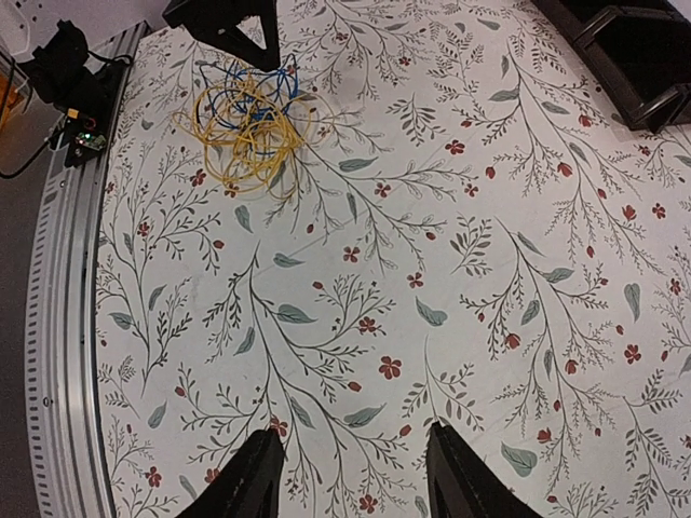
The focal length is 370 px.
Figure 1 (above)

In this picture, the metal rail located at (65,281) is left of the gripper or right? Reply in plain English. Pretty sure it's left.
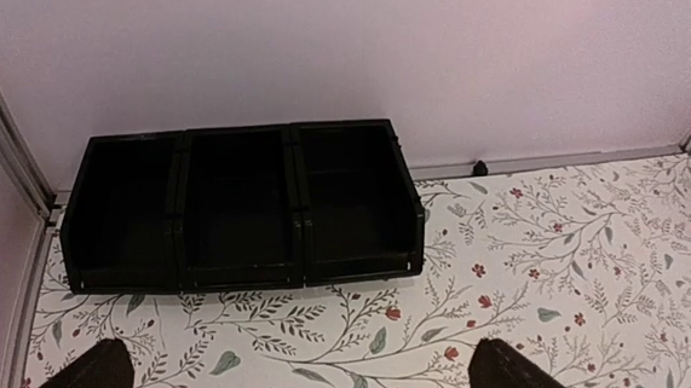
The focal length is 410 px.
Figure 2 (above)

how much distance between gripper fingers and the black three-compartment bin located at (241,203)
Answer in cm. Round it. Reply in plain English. I'd put it at 40 cm.
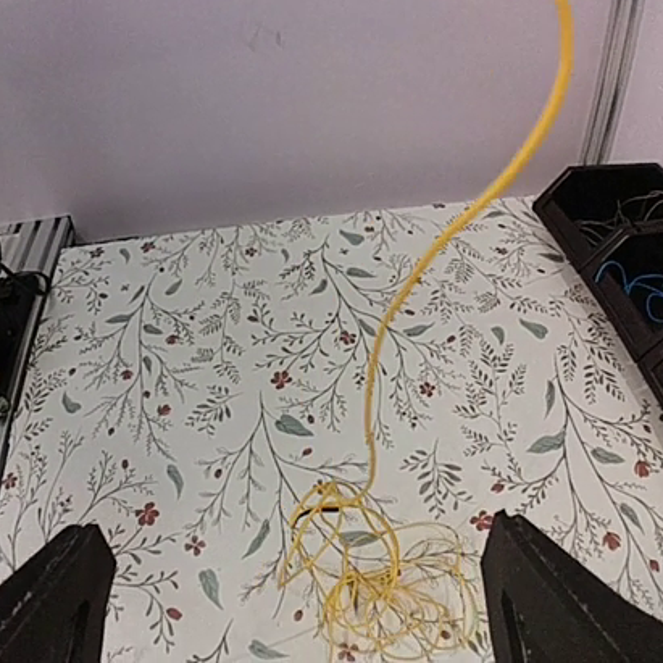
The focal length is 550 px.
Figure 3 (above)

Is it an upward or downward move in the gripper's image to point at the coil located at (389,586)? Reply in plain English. It's down.
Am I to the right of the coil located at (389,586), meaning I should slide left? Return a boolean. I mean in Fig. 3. false
